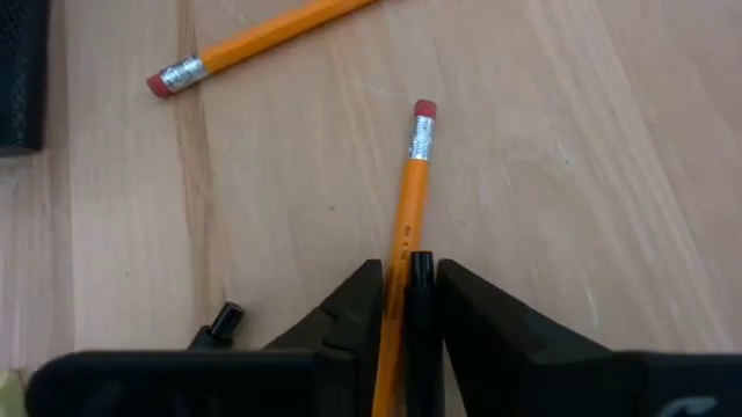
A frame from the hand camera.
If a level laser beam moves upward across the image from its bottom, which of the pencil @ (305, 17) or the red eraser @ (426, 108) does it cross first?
the red eraser
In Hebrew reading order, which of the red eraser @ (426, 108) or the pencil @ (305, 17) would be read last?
the pencil
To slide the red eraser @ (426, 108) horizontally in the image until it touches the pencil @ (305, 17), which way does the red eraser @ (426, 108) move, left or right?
left
